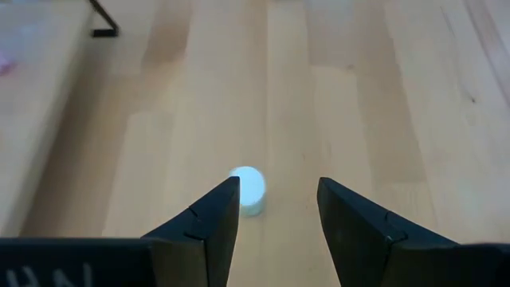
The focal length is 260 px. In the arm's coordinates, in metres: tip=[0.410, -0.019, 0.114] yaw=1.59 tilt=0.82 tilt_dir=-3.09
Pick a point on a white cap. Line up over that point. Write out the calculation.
White cap: pixel (252, 188)
Going straight down, the gripper lands at: (275, 232)
Offset right in the picture ≈ -0.016 m
Offset up in the picture ≈ 0.018 m
Picture right, in the arm's axes = (cos(yaw), sin(yaw)) = (cos(1.59), sin(1.59)) = (-0.019, 1.000)
Picture up, in the arm's axes = (-sin(yaw), cos(yaw)) = (-1.000, -0.019)
Move = offset right × picture right + offset up × picture up = -0.016 × (-0.019, 1.000) + 0.018 × (-1.000, -0.019) = (-0.018, -0.016) m
Target = tip + move = (0.410, -0.019) + (-0.018, -0.016) = (0.392, -0.035) m
Distance to move = √((-0.018)² + (-0.016)²) = 0.024 m
Lined up already (within 0.02 m)? 0.024 ≥ 0.02, so no
